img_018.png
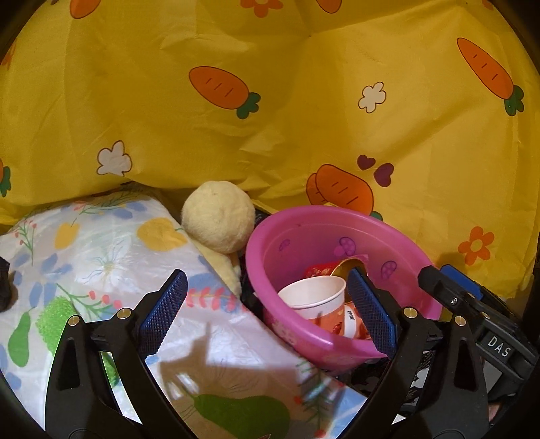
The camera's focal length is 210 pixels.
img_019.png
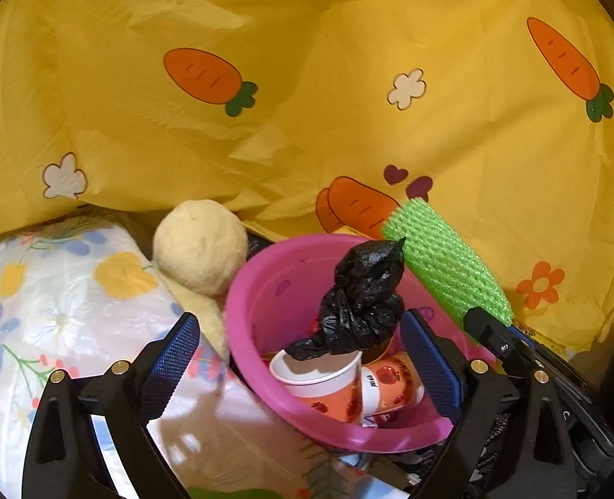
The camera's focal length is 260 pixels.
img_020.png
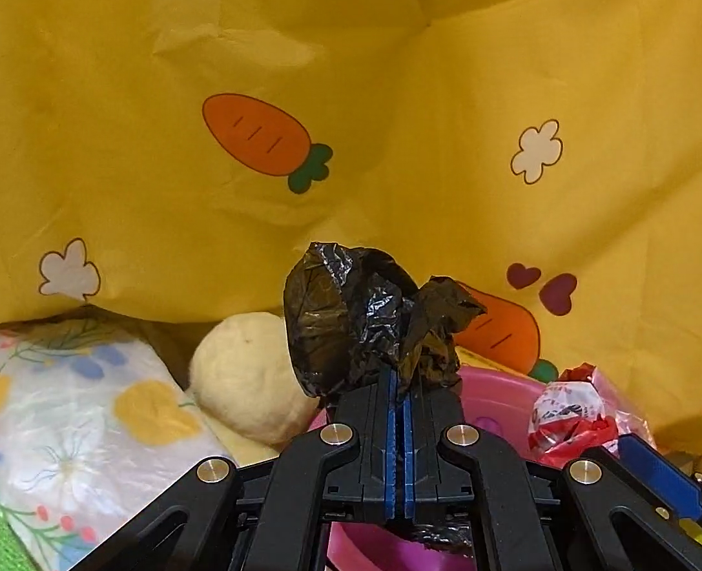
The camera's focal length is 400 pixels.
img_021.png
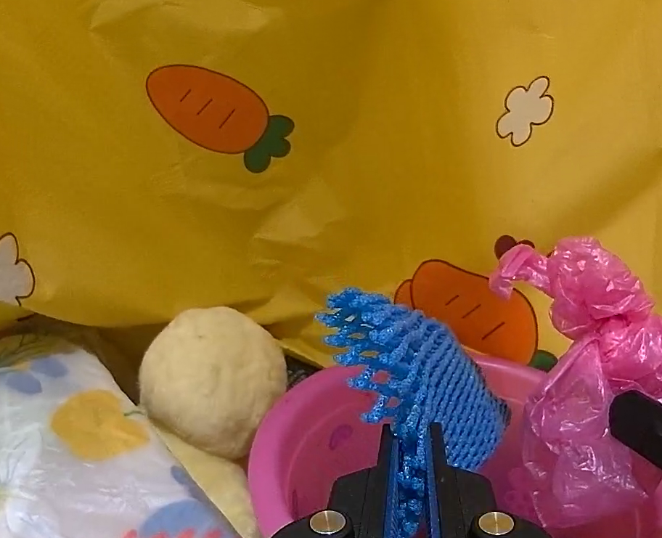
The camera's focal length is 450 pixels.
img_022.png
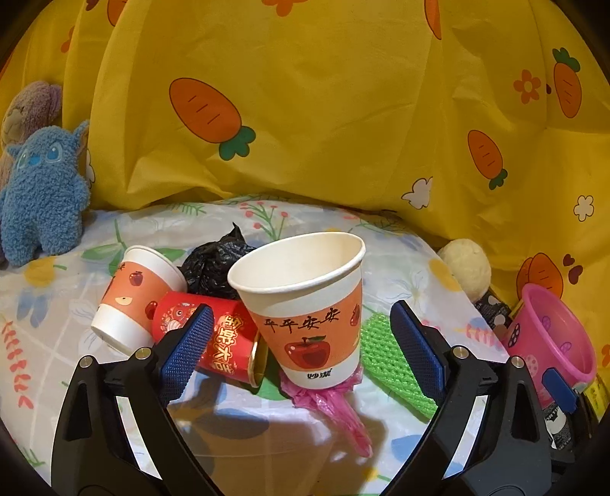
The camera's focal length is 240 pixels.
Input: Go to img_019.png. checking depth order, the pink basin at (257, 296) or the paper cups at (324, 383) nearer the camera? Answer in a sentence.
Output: Comparing the pink basin at (257, 296) and the paper cups at (324, 383), the smaller distance from the camera belongs to the paper cups.
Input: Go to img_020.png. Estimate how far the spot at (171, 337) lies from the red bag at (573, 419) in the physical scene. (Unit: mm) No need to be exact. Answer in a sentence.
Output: The estimated distance from the spot at (171, 337) to the red bag at (573, 419) is 406 mm.
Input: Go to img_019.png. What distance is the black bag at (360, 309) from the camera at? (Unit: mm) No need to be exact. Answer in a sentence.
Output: The distance between the lens and the black bag at (360, 309) is 161 mm.
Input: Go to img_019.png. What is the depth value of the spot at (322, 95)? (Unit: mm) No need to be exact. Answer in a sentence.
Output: The spot at (322, 95) appears at a camera distance of 377 mm.
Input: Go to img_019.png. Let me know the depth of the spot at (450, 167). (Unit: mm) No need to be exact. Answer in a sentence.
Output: The distance between the camera and the spot at (450, 167) comes out to 312 mm.
